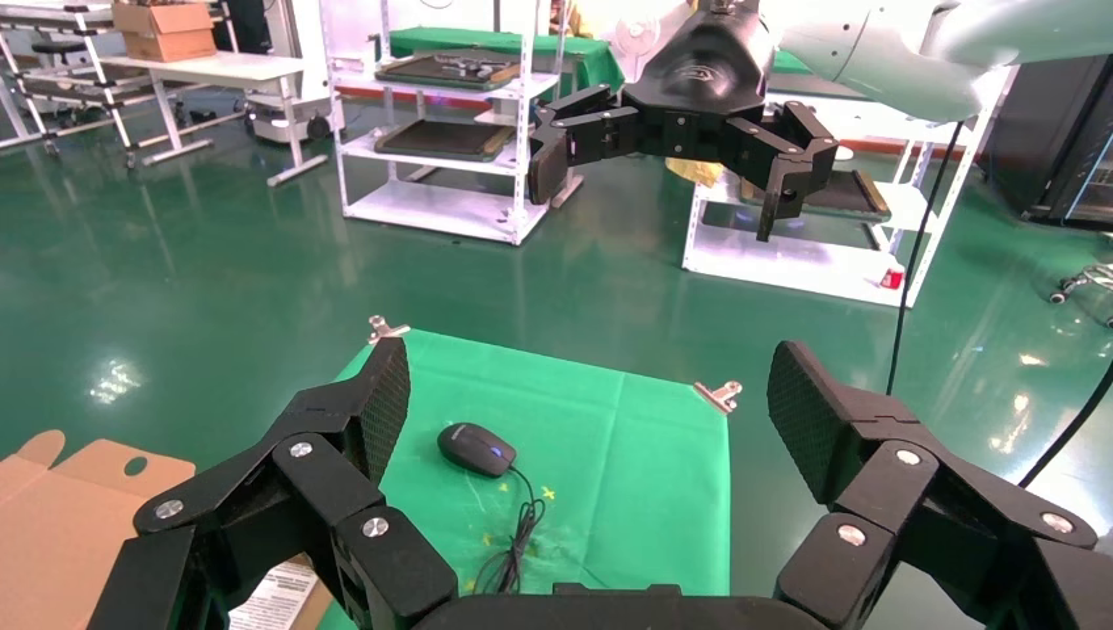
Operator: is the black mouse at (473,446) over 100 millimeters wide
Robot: No
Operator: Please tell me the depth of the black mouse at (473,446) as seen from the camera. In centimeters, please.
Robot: 69.2 centimeters
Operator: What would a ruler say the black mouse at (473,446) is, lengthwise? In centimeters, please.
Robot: 9.2 centimeters
